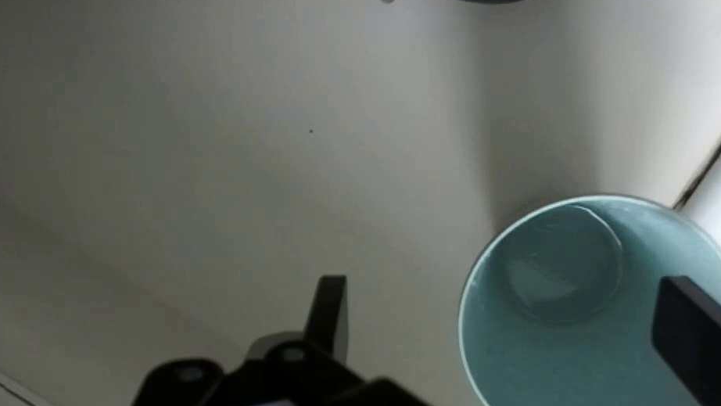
The spot at pixel (x=382, y=168) is at a depth of 31cm.
Of the spot at pixel (x=12, y=93) and the spot at pixel (x=587, y=80), the one nearer the lens is the spot at pixel (x=587, y=80).
Seen from the camera, the spot at pixel (x=19, y=313) lies at a depth of 31cm.
The spot at pixel (x=322, y=152) and the spot at pixel (x=587, y=80) are 14cm apart.
